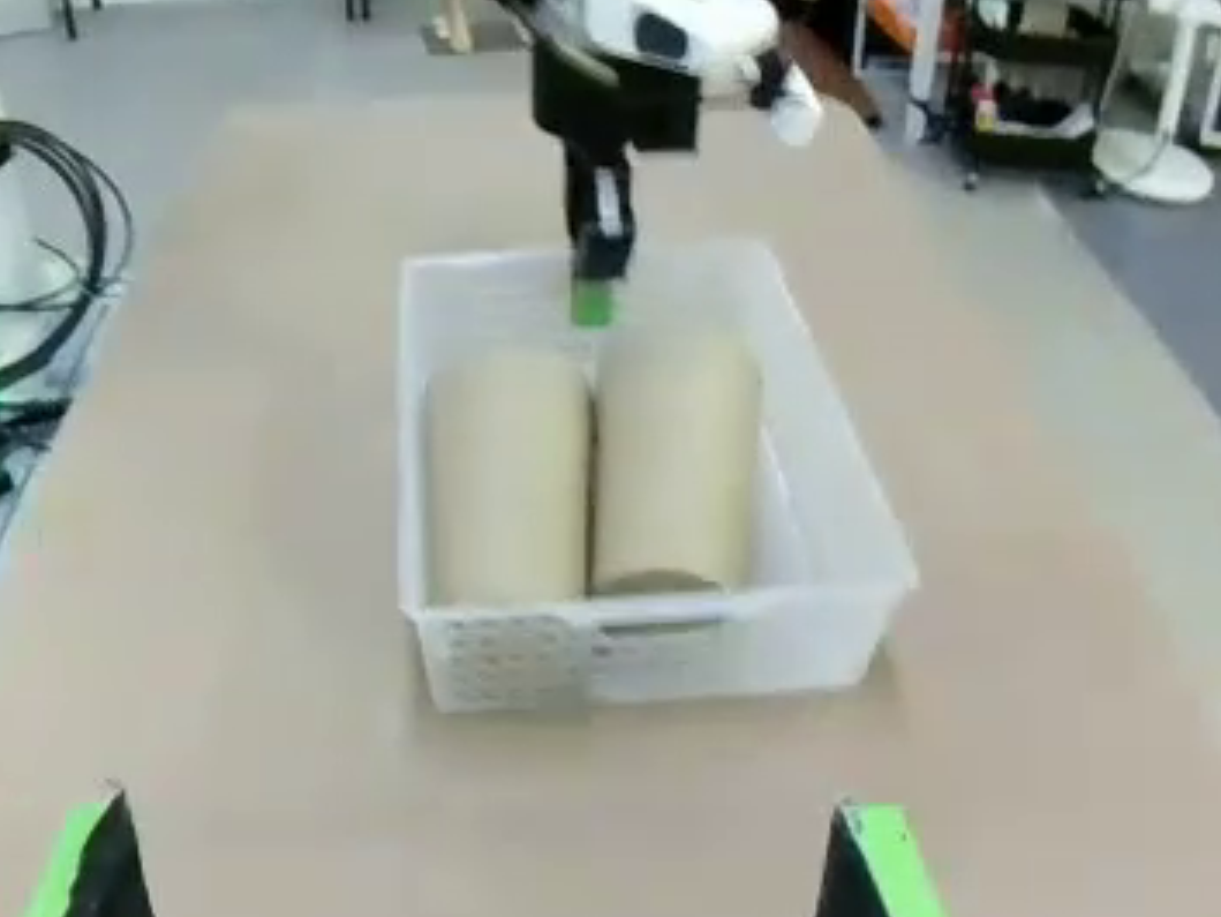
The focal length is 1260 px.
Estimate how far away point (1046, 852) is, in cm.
46.7
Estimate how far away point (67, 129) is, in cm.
326.1
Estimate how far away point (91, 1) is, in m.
4.04
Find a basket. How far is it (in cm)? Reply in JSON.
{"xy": [800, 631], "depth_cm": 51.1}
